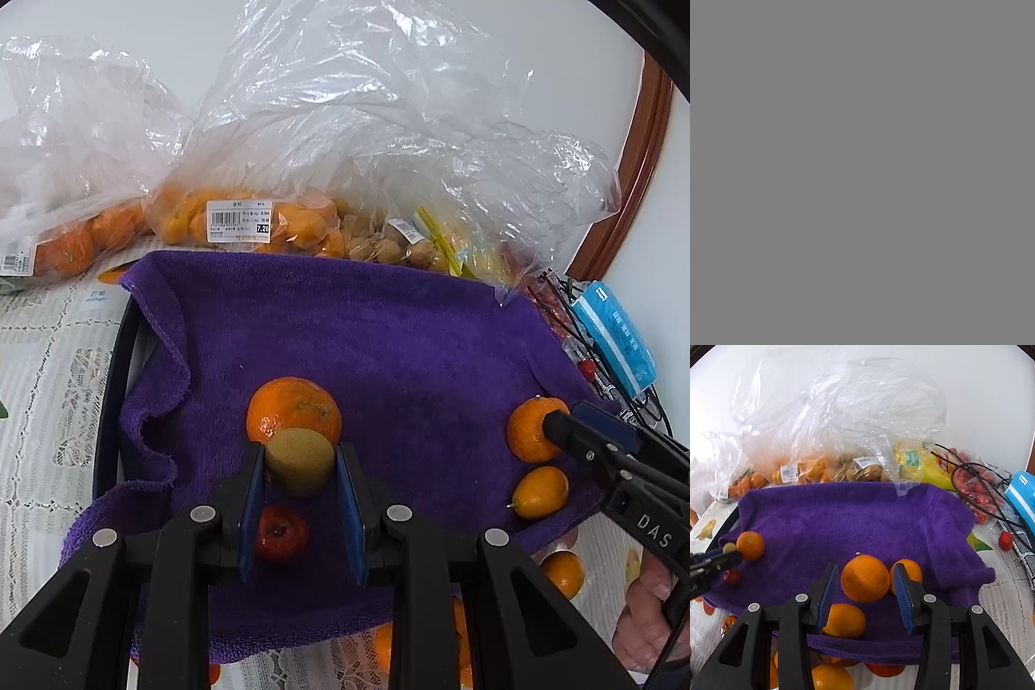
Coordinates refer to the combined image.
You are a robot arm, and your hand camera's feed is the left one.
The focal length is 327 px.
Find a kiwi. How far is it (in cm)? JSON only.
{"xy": [300, 460], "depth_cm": 10.9}
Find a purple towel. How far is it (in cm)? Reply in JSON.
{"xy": [358, 330], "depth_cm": 22.3}
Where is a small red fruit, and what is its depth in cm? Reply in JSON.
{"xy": [282, 534], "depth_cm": 11.0}
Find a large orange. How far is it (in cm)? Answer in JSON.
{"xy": [295, 409], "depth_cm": 13.2}
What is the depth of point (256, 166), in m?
0.204
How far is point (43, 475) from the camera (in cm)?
11.7
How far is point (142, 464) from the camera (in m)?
0.118
